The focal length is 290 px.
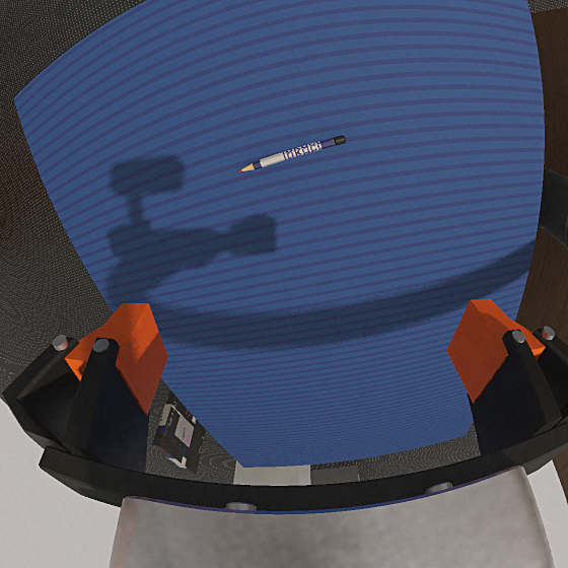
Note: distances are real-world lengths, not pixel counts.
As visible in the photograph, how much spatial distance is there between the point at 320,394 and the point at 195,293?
10.17 inches

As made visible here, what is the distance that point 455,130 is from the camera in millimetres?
221

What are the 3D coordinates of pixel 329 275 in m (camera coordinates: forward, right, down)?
(0.322, 0.050, -0.010)

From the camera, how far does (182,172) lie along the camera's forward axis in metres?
0.261

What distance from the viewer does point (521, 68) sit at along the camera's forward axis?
0.553 feet

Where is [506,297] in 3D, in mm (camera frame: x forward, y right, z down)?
(330, 313, 19)

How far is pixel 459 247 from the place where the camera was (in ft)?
0.961

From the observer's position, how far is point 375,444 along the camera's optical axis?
1.869ft

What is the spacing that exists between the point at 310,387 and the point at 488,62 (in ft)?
1.597

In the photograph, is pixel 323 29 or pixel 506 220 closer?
pixel 323 29

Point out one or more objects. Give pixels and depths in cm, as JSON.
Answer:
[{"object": "pencil", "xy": [295, 152], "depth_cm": 24.1}]

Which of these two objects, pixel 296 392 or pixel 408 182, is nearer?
pixel 408 182

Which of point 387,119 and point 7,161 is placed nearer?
point 387,119

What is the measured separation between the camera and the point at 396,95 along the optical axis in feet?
0.692

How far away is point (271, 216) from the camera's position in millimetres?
285

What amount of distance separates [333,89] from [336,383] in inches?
15.49

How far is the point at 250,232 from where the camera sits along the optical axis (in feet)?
0.971

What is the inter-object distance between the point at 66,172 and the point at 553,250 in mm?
845
